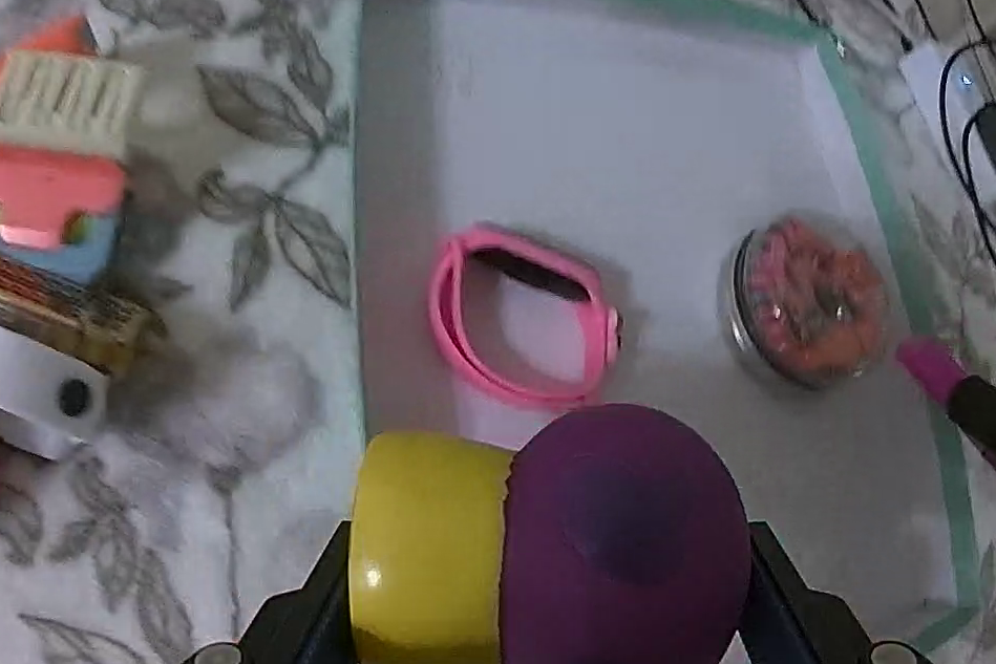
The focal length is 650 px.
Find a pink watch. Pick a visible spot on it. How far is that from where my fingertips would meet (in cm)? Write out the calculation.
Where the fingertips would meet: pixel (547, 535), depth ≈ 13.1 cm
Pink watch: pixel (501, 250), depth ≈ 19.3 cm
Ahead = object depth - fingertip depth = 19.3 - 13.1 = 6.2 cm
Right of the fingertips ≈ -1.4 cm
Down from the fingertips ≈ -7.0 cm
Straight-line distance = sqrt(ahead^2 + right^2 + down^2) = sqrt(6.2^2 + (-1.4)^2 + (-7.0)^2) = 9.5 cm
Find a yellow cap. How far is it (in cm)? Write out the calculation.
Pixel: (425, 557)
Opposite edges: (350, 553), (501, 563)
Span in pixels = sqrt((501 - 350)^2 + (563 - 553)^2) = 151 px
Physical span ≈ 2.2 cm
Distance from the camera = focal length * physical span / span in pixels = 650 * 2.2 / 151 = 9.5 cm
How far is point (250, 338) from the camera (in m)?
0.18
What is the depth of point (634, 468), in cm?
8.8
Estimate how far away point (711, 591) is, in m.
0.09
